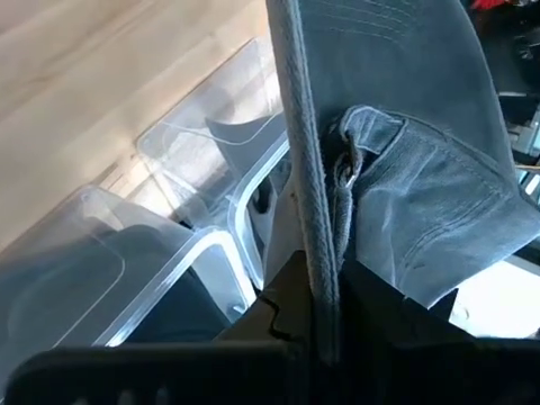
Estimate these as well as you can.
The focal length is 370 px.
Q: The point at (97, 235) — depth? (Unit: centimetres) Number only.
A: 30.0
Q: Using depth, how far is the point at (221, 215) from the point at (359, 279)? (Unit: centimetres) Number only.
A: 21.7
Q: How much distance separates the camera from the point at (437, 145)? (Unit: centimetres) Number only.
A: 16.0
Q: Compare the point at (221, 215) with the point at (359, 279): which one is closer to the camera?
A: point at (359, 279)
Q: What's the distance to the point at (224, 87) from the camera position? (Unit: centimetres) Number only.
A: 43.9
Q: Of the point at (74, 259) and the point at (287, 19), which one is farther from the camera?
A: point at (74, 259)
